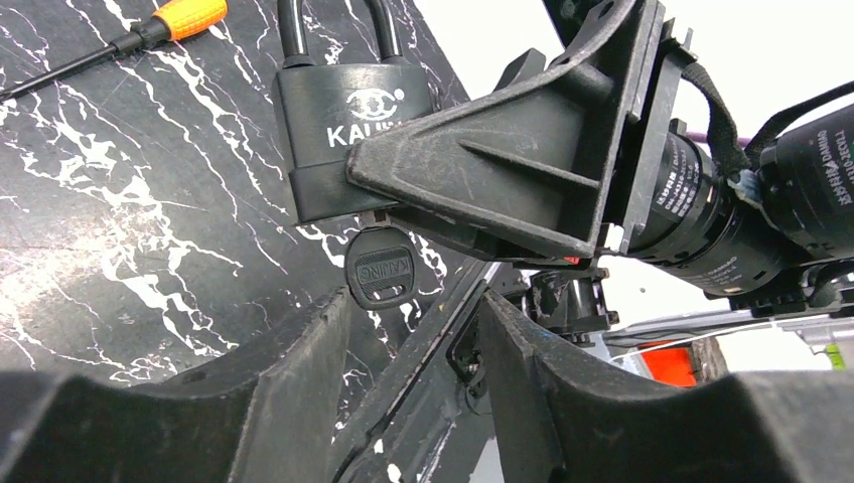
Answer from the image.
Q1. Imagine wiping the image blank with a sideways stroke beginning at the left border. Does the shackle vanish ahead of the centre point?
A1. Yes.

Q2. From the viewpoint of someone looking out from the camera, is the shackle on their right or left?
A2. Left.

